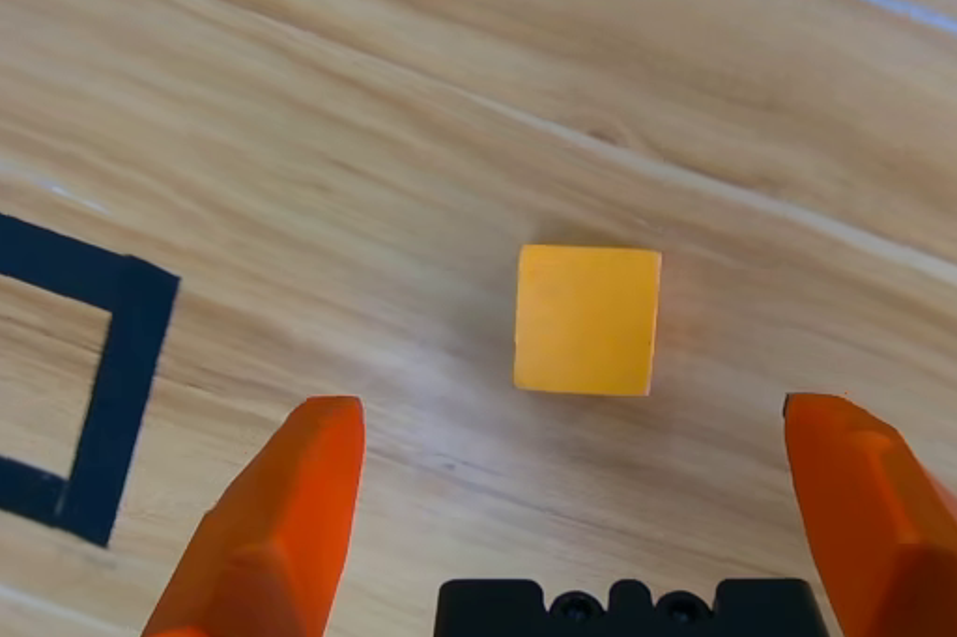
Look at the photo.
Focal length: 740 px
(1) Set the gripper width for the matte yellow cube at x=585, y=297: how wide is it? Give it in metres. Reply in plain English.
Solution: The physical width of the matte yellow cube at x=585, y=297 comes out to 0.038 m.
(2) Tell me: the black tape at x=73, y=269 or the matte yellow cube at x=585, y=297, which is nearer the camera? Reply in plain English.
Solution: Between the black tape at x=73, y=269 and the matte yellow cube at x=585, y=297, the lens is nearest to the matte yellow cube.
